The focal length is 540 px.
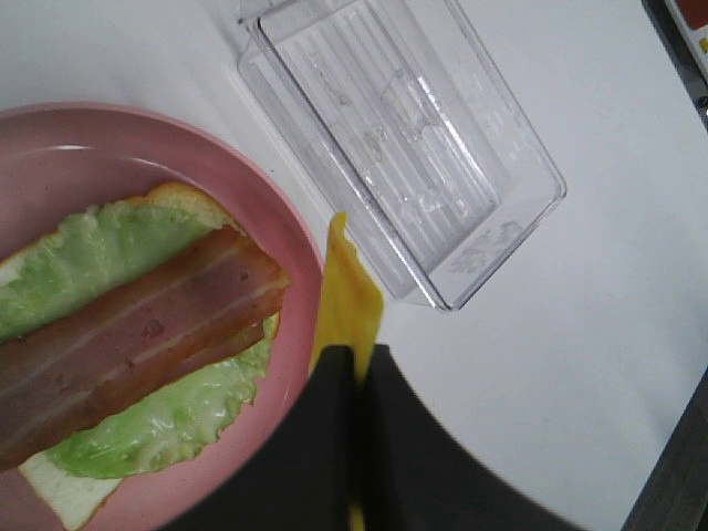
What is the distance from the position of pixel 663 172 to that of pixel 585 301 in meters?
0.171

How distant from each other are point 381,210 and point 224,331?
10.1 centimetres

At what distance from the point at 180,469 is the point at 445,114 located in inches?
10.89

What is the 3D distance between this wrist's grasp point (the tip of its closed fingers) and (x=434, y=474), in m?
0.051

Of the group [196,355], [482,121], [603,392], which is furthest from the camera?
[603,392]

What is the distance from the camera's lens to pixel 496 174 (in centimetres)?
40.2

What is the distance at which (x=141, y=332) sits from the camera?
0.235m

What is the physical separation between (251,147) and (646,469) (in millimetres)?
400

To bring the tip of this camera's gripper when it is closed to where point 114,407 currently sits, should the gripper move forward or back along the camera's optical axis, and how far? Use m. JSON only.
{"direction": "forward", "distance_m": 0.103}

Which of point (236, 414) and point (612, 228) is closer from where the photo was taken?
point (236, 414)

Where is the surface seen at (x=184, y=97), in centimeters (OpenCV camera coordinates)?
(-9.1, -7.7, 29.6)

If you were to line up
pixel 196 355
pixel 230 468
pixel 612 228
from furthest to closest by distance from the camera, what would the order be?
pixel 612 228 > pixel 230 468 > pixel 196 355

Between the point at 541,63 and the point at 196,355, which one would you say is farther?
the point at 541,63

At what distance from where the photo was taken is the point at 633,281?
1.534 ft

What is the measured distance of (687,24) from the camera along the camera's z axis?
58.77 inches

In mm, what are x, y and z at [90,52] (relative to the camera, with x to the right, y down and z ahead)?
(-131, -95, 276)

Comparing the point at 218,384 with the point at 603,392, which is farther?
the point at 603,392

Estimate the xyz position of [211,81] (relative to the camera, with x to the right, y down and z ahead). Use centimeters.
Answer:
(-7.8, -8.9, 30.6)

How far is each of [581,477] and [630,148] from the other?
281mm

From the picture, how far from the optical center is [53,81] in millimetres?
266

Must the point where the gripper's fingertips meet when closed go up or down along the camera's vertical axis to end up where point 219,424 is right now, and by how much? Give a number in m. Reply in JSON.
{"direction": "down", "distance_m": 0.052}

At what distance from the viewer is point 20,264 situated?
224mm

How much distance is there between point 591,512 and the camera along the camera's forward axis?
15.96 inches

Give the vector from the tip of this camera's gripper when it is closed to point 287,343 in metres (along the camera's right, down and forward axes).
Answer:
(-0.034, 0.022, 0.167)

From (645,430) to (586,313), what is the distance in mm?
113

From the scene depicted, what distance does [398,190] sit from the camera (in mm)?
356

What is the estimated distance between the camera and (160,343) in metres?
0.237
